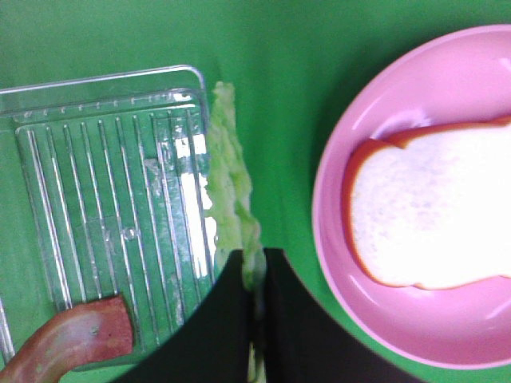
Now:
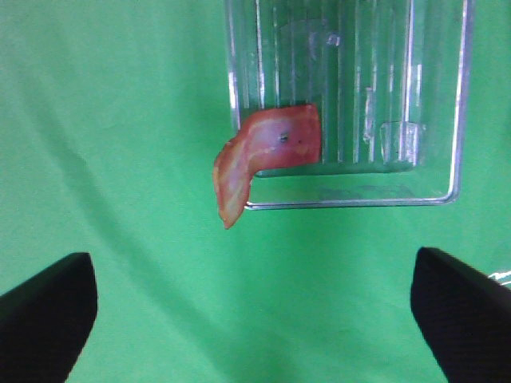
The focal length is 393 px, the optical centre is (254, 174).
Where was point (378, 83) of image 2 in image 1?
[182, 269]
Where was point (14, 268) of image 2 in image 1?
out of view
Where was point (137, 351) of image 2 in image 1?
out of view
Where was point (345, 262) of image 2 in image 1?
out of view
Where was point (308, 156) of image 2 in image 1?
[121, 348]
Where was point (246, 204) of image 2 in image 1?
out of view
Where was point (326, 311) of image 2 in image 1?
out of view
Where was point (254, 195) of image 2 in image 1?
out of view
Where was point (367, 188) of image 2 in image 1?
hidden
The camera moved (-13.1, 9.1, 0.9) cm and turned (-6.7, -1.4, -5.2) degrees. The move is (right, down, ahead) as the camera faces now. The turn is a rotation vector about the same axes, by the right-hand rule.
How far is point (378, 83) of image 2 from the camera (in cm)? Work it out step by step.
In image 1: (182, 269)
Lens distortion: small
Corrected for the turn = (182, 269) rotated by (6.7, 1.4, 5.2) degrees = (187, 215)
Disparity in x = 187 - 378 = -191 px
Pixels from centre = 187 - 254 = -67 px
Depth = (focal length × move right - pixels from centre × move ahead) / disparity = (393 × (-13.1) - (-67) × 0.9) / (-191) = (-5148.3 - (-60.3)) / (-191) = -5088 / (-191) = 26.6 cm
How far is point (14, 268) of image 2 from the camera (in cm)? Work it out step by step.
In image 1: out of view, so can't triangulate
Estimated depth ≈ 30.8 cm
